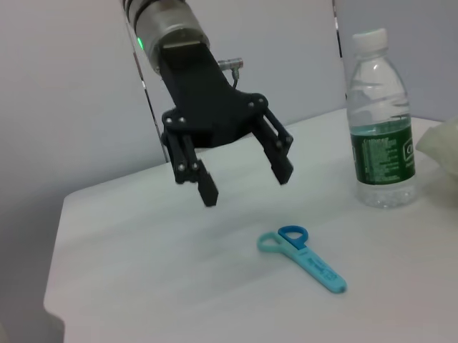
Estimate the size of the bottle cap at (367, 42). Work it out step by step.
Actual span ≈ 2.9 cm
Edges: (355, 45), (386, 38)
Apparent span = √((386 - 355)² + (45 - 38)²) = 32 px
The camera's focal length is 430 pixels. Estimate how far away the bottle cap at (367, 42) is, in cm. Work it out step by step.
Depth = focal length × actual span / apparent span = 430 × 2.9 / 32 = 39.0 cm
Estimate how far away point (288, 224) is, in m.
0.472
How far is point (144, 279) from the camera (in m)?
0.430
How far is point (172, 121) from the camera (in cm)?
33.2
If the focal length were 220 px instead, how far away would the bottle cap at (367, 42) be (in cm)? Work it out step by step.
Depth = focal length × actual span / apparent span = 220 × 2.9 / 32 = 19.9 cm
